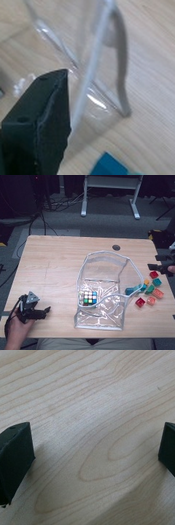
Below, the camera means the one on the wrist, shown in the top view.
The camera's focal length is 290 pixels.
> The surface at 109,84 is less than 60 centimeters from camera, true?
yes
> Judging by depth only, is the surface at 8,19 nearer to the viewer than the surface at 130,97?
no
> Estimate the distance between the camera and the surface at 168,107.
Its depth is about 35.3 centimeters.
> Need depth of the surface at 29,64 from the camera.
Looks like 39.9 centimeters.
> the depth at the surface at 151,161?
The camera is 32.7 centimeters from the surface at 151,161.
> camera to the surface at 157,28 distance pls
Roughly 40.9 centimeters.
